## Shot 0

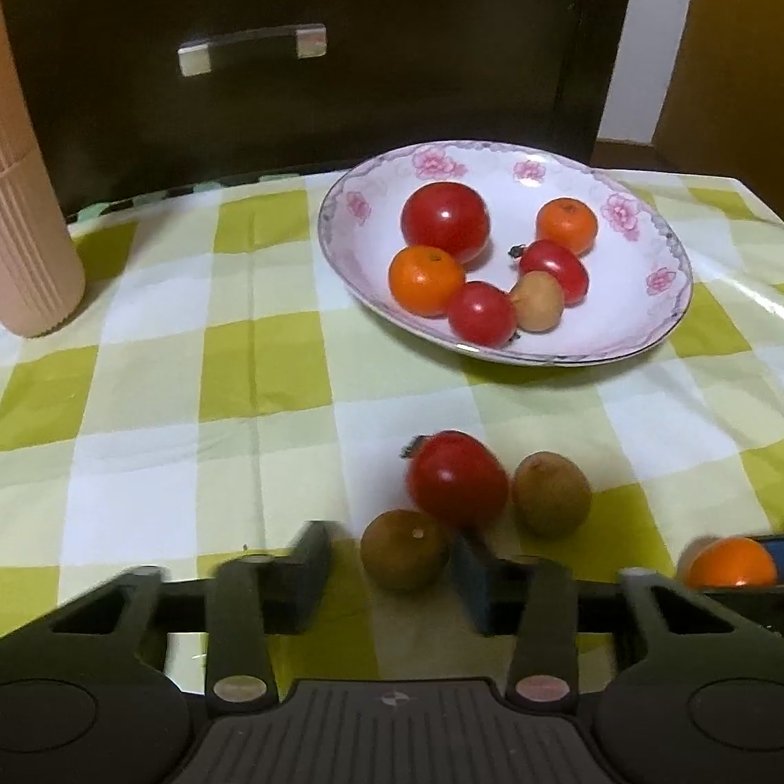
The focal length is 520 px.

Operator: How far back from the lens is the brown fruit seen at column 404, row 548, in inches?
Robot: Its depth is about 5.9 inches.
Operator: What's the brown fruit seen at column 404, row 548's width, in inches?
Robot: Probably around 1.1 inches.
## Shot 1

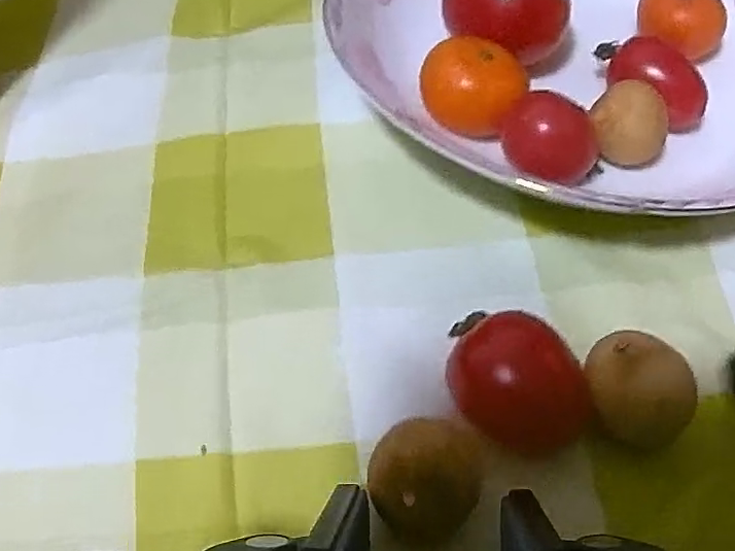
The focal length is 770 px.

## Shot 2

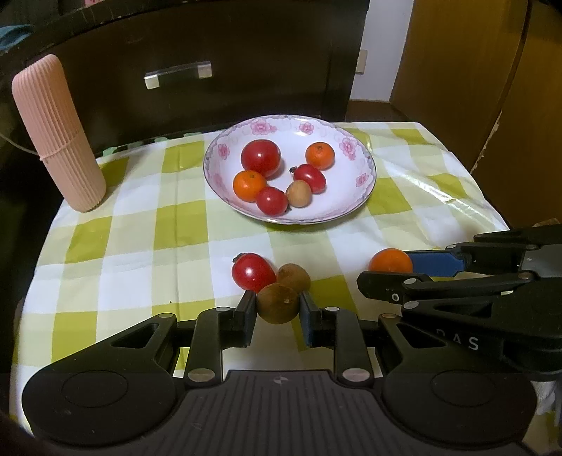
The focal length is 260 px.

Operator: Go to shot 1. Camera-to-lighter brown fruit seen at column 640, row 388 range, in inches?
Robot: 7.0 inches, roughly.
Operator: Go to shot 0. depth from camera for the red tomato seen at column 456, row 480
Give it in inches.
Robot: Somewhere near 6.3 inches.
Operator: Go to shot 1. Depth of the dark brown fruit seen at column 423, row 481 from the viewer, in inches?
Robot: Maybe 6.5 inches.
